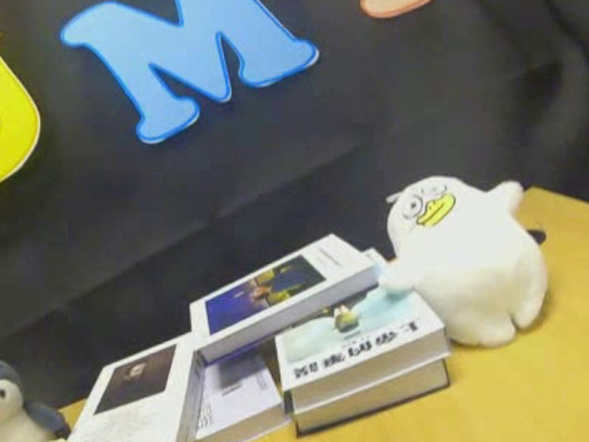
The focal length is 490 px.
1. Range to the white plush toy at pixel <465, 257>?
I'd say 48 cm.
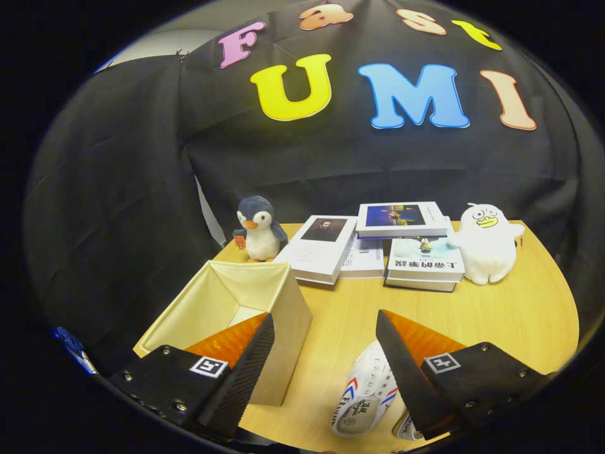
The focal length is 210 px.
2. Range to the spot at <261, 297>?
I'd say 40 cm.
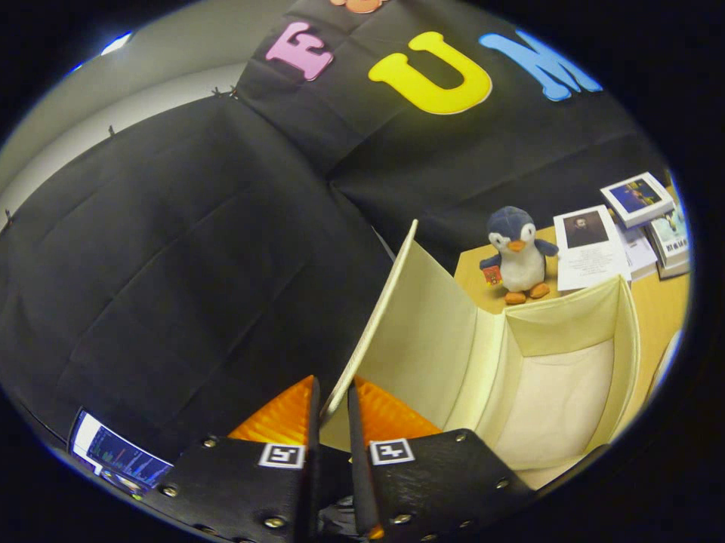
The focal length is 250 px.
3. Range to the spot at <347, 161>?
I'd say 85 cm.
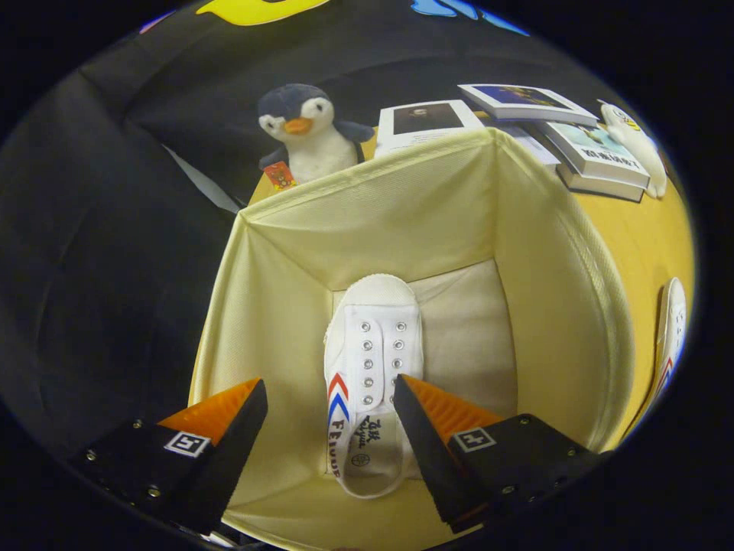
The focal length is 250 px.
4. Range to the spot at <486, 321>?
I'd say 22 cm.
